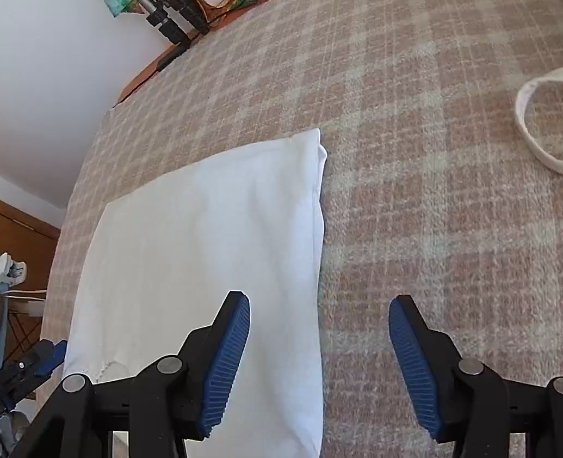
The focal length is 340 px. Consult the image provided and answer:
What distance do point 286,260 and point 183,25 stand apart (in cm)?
43.1

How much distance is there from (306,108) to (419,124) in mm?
80

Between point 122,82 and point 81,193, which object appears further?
point 122,82

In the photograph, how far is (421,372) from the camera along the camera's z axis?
0.255 feet

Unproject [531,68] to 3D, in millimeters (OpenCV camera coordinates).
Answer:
(123, -80, 119)

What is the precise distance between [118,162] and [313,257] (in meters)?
0.349

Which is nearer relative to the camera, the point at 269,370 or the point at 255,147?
the point at 269,370

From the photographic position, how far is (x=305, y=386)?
0.428 ft

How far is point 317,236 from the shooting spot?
0.155 meters

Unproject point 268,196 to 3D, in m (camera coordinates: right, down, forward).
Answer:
(-0.007, -0.017, 0.175)

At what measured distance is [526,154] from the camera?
112 millimetres

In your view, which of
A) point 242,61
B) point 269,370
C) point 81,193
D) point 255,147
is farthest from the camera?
point 81,193

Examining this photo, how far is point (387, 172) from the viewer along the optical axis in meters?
0.153

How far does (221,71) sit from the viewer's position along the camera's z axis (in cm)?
30.4

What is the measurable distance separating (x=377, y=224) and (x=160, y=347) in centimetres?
15.2

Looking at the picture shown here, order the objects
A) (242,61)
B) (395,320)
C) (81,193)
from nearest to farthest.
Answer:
(395,320)
(242,61)
(81,193)

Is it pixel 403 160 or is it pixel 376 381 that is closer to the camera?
pixel 376 381

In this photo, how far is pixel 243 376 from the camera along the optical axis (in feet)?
0.496

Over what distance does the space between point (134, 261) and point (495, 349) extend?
0.808 feet

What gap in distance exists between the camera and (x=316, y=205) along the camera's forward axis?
0.161 meters

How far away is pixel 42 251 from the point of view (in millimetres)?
1352

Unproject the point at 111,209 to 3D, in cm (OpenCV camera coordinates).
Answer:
(-17.4, -1.8, 31.0)

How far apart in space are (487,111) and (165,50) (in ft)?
1.803
